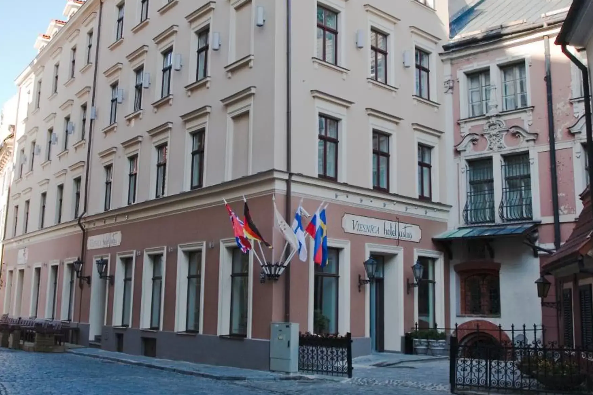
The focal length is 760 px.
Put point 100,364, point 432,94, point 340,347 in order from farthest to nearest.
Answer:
point 432,94
point 100,364
point 340,347

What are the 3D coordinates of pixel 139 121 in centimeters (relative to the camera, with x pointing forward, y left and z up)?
(2872, 594, 288)

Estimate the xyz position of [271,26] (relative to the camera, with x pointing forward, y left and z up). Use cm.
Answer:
(2178, 72, 496)

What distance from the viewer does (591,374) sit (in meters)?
14.5

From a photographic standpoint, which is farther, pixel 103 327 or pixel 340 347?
pixel 103 327

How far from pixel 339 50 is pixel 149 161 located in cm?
844

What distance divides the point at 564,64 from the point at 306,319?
1206 cm

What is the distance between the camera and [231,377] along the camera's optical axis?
18.7 meters

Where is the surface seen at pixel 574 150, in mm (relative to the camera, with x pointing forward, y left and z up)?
(24205, -8803, 1501)

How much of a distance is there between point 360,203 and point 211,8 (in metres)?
8.18

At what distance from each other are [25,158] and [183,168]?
2149 cm

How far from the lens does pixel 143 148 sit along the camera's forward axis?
28.1 metres

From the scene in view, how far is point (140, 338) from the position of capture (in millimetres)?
26252

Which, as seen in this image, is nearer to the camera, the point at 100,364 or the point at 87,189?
the point at 100,364

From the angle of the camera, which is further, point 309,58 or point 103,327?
point 103,327

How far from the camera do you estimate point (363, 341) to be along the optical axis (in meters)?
22.5

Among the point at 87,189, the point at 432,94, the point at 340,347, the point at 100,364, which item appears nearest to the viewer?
the point at 340,347

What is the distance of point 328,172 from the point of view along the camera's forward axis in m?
22.7

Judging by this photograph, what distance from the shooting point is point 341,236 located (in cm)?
2237

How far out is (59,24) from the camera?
43097 mm

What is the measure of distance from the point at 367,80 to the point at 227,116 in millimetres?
4670

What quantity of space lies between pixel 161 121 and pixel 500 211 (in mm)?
12109

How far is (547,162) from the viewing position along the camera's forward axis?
81.2ft
